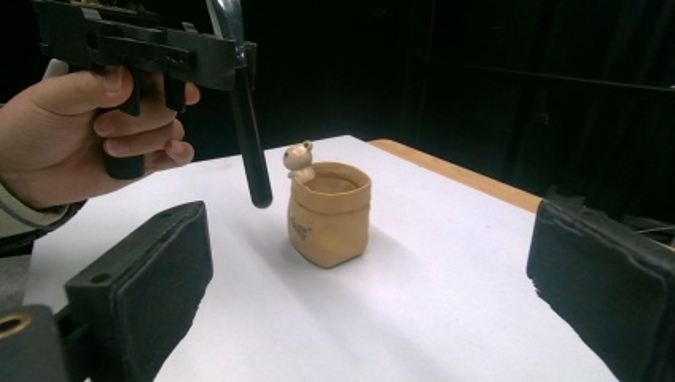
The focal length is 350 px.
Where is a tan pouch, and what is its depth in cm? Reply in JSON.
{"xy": [328, 214], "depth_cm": 29.6}
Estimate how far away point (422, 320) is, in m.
0.267
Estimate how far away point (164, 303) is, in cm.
6.4
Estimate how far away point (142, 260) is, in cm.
5.7
